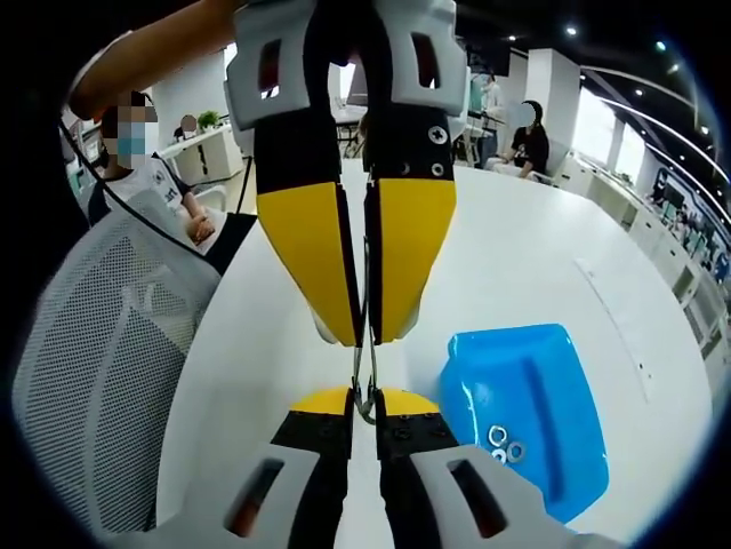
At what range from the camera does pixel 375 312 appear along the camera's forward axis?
0.070m

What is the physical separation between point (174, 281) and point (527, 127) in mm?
2399

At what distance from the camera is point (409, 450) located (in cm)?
6.0

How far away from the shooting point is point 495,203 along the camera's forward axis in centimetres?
45.9

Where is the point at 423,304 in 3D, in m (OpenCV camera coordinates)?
(0.059, 0.027, 0.251)

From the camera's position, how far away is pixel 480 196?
0.478 metres

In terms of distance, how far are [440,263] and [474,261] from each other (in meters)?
0.053

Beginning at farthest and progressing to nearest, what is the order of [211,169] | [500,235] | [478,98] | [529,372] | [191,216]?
[211,169], [478,98], [191,216], [500,235], [529,372]

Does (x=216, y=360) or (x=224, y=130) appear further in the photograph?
(x=224, y=130)

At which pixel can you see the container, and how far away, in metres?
[538,378], 0.177 metres

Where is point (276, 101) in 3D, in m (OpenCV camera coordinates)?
(-0.025, -0.050, 0.050)

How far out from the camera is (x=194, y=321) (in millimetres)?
231

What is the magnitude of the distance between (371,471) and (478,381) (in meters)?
0.118

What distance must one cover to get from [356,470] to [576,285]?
0.389m

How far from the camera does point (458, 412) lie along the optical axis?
141 millimetres

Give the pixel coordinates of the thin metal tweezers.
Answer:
(366, 367)

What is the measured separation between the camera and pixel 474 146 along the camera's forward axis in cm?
190.4

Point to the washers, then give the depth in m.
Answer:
(498, 435), 0.145 m

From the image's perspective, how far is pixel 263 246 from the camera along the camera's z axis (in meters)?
0.323

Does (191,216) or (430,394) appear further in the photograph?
(191,216)
